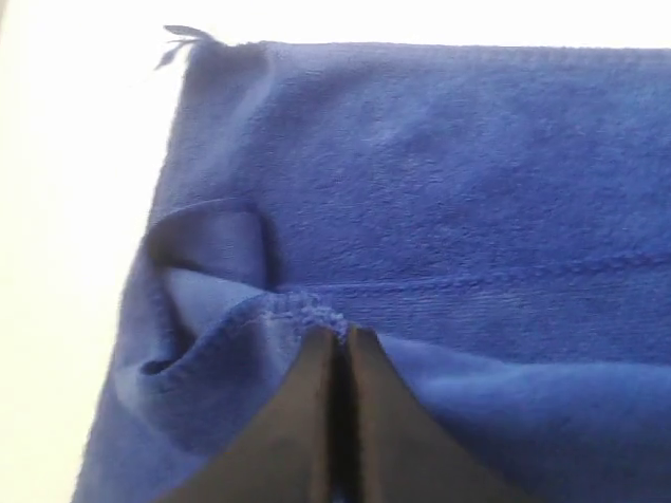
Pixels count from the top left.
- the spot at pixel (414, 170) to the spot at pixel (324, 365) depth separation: 7.6 cm.
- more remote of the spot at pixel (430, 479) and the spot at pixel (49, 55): The spot at pixel (49, 55).
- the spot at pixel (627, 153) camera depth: 14.1 cm.
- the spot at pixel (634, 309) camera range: 13.6 cm.
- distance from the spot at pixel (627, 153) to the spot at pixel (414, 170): 6.1 cm.
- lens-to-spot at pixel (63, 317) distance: 27.2 cm.
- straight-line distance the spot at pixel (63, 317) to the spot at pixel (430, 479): 25.7 cm.
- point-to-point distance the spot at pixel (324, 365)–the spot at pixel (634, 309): 8.8 cm.
